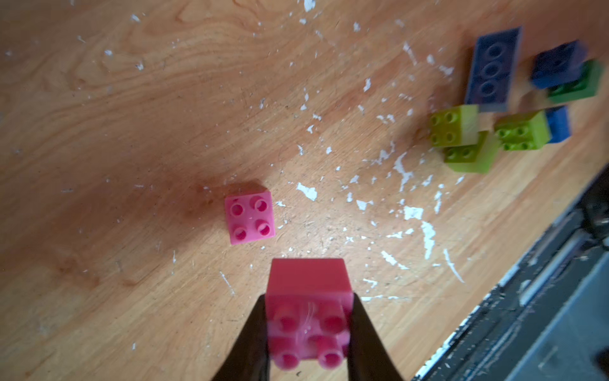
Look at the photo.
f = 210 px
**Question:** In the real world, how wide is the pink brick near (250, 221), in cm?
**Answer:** The pink brick near (250, 221): about 3.2cm.

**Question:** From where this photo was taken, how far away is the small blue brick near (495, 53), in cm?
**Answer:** 19.7cm or so.

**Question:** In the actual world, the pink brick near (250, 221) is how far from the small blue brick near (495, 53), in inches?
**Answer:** That's roughly 10.2in.

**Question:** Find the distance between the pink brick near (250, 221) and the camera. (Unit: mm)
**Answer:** About 151mm.

